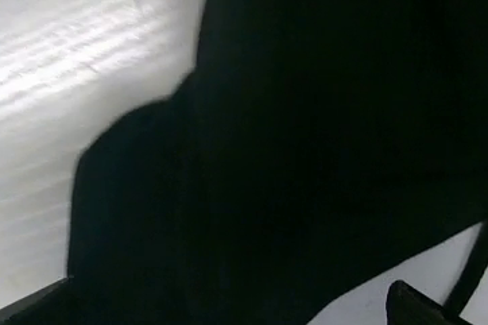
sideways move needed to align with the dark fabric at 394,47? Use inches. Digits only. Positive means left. -2.0
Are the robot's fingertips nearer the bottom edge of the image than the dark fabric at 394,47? yes
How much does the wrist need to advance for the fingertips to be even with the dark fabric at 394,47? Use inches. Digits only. 2.7
